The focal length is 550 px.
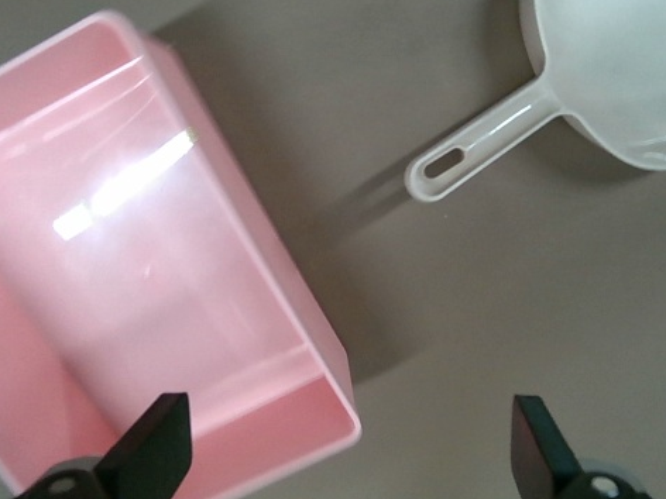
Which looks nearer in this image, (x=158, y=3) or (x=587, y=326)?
(x=158, y=3)

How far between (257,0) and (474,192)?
0.736 feet

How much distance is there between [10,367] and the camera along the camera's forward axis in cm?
45.1

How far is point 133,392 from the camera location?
1.630ft

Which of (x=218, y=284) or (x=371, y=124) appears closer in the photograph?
(x=371, y=124)

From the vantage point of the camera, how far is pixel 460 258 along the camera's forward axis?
455 millimetres

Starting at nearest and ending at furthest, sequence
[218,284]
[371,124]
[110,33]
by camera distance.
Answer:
[110,33] → [371,124] → [218,284]

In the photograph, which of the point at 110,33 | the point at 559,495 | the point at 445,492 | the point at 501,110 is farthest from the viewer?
the point at 445,492

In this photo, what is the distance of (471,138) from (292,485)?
354 millimetres

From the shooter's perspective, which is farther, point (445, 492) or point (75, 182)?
point (445, 492)

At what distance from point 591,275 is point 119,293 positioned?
1.311ft

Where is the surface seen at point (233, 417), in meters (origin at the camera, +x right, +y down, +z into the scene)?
(-0.086, 0.148, 0.500)

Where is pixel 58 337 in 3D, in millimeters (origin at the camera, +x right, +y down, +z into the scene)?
(-229, 73, 484)

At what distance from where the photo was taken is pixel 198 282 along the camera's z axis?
46.6 centimetres

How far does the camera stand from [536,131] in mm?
424

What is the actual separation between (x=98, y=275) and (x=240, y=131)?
16.8cm

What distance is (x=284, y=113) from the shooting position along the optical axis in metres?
0.43

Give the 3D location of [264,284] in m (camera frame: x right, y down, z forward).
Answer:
(-0.056, 0.028, 0.464)

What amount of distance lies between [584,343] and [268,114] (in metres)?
0.34

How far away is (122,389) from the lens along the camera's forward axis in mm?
497

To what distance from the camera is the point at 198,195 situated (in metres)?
0.45

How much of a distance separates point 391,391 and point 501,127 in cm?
24.9

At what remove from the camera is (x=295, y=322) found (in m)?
0.36
